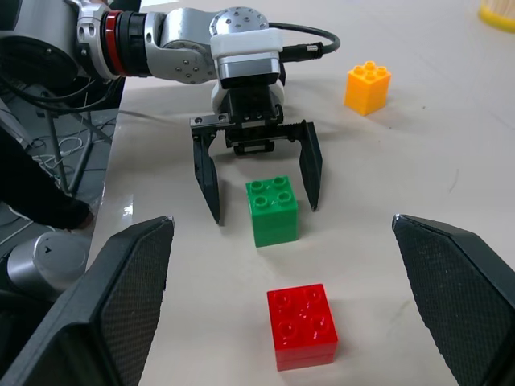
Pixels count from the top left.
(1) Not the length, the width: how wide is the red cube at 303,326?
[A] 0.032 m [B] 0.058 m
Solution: [A] 0.032 m
